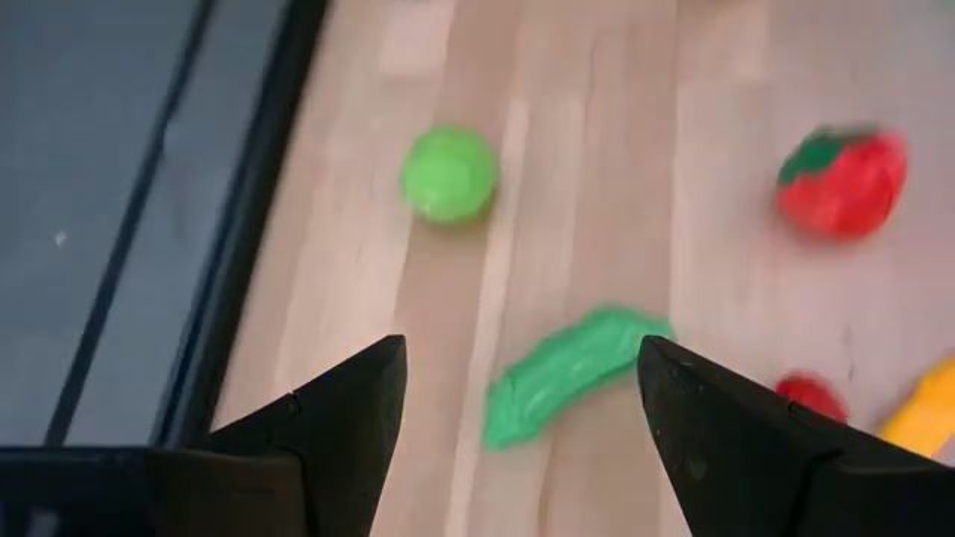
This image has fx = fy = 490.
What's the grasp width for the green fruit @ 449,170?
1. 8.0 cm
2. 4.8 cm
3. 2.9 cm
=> 2
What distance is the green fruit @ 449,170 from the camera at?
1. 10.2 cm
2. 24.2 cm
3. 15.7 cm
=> 2
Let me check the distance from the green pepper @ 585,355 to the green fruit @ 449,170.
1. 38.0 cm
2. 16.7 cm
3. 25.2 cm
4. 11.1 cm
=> 4
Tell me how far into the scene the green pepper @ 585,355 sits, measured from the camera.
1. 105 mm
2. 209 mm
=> 2
